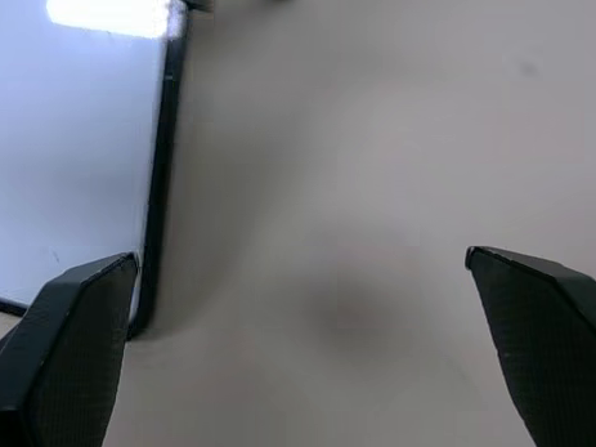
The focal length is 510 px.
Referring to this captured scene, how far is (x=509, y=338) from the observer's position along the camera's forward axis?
93mm

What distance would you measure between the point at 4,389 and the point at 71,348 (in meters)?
0.011

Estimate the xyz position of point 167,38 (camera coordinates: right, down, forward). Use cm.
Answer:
(-3.4, -4.9, 13.2)

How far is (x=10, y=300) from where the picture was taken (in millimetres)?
150

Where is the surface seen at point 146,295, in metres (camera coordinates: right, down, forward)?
(-0.044, 0.021, 0.144)

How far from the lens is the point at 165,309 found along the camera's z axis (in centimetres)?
15.0

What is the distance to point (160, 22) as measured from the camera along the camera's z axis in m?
0.132

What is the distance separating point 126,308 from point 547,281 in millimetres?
73

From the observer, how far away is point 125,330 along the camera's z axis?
9.5cm

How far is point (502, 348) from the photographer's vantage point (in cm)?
9.5

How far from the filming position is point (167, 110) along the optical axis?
0.132 metres

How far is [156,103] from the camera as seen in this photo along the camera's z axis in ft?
0.442

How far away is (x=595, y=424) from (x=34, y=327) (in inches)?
3.00

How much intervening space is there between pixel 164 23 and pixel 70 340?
0.312 feet

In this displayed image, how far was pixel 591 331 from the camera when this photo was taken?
7.1 centimetres

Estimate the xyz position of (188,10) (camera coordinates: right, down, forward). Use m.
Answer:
(-0.029, -0.056, 0.131)
